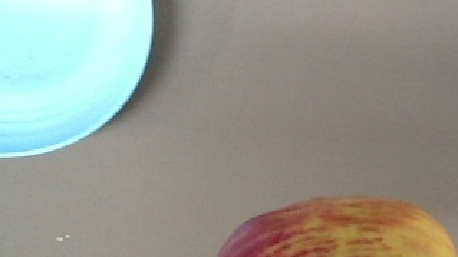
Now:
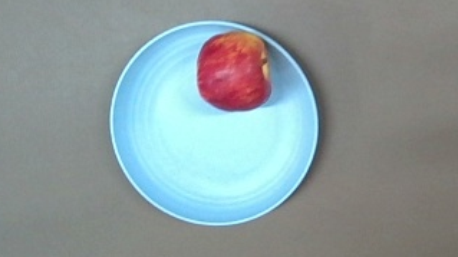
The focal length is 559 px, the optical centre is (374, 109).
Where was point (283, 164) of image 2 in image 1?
[91, 81]
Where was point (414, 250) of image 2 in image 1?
hidden
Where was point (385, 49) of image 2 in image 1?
out of view
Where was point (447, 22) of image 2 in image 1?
out of view
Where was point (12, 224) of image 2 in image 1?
out of view
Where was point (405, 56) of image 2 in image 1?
out of view
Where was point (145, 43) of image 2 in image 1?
out of view
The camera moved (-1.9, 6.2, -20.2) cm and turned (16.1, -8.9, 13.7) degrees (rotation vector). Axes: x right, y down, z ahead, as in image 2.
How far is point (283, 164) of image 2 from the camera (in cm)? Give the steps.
Match in image 1: (91, 81)
Lens distortion: small
Without the rotation = (91, 81) rotated by (-16.1, 8.9, -13.7) degrees = (204, 293)
Disparity in y = 293 - 164 = 129 px
Pixels from centre = 293 - 109 = 184 px
Depth = (focal length * move down - pixels from centre * move ahead) / disparity = (559 * 6.2 - 184 * (-20.2)) / 129 = (3465.8 - (-3716.8)) / 129 = 7182.6 / 129 = 55.7 cm
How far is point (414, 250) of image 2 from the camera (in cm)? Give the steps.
Match in image 1: hidden, so can't triangulate
Depth ≈ 58.3 cm
